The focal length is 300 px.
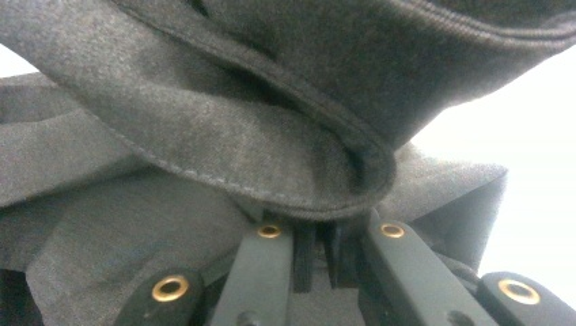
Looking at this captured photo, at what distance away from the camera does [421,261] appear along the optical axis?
60 mm

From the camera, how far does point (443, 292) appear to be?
52 millimetres

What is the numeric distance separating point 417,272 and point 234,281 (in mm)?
35

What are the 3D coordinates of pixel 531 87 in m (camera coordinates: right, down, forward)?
(0.249, -0.077, 0.299)

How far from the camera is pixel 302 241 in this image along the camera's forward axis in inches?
3.08

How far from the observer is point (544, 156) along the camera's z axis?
0.829ft

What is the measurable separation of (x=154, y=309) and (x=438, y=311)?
4.8 centimetres

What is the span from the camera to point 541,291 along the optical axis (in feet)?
0.177

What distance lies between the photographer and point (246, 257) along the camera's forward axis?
62 mm

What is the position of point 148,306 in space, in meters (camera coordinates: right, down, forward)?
(-0.025, 0.025, 0.052)

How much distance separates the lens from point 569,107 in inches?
11.26

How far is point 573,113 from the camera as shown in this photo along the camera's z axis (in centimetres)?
28.2

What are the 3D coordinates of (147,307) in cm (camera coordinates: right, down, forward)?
(-2.5, 2.5, 5.1)

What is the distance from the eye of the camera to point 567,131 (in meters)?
0.270

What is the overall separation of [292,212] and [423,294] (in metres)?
0.036

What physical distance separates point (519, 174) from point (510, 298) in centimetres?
24.3
